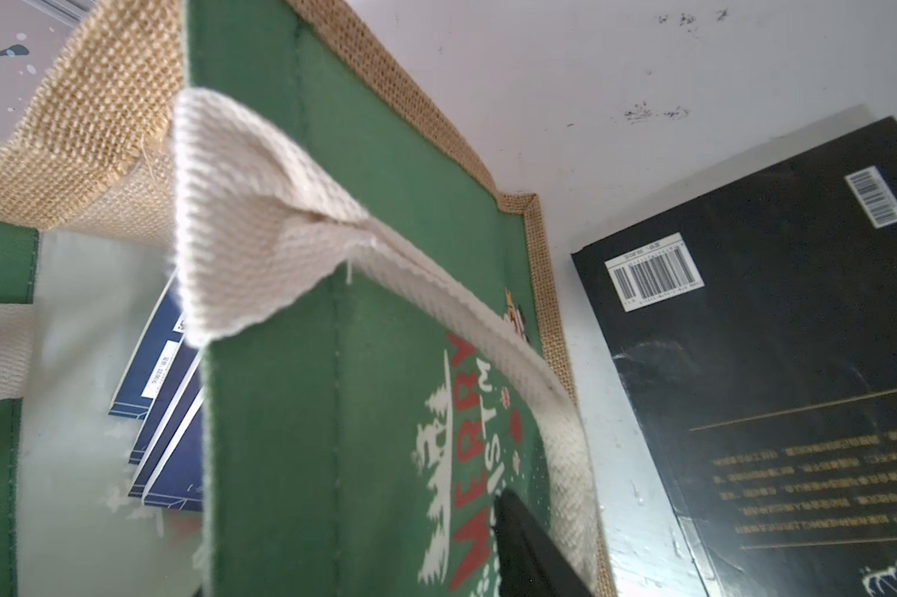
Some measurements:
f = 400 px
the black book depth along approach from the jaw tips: 4.2 in
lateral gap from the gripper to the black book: 7.3 in to the right
